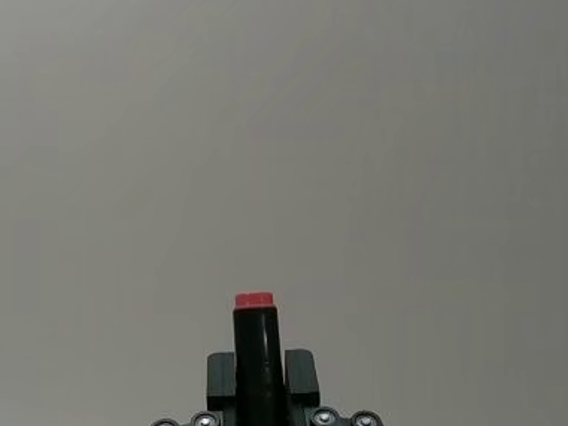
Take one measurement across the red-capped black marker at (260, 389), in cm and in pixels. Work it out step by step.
Physical size ≈ 1.2 cm
Opposite edges: (236, 391), (283, 388)
Size in pixels = √((283 − 236)² + (391 − 388)²) = 47 px
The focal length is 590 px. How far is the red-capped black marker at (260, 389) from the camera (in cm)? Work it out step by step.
Depth = focal length × physical size ÷ size in pixels = 590 × 1.2 ÷ 47 = 15.1 cm
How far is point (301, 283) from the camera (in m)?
0.38
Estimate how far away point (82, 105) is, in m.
0.43
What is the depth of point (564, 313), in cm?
31.5
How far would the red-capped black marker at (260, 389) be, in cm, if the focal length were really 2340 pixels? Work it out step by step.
Depth = focal length × physical size ÷ size in pixels = 2340 × 1.2 ÷ 47 = 59.7 cm
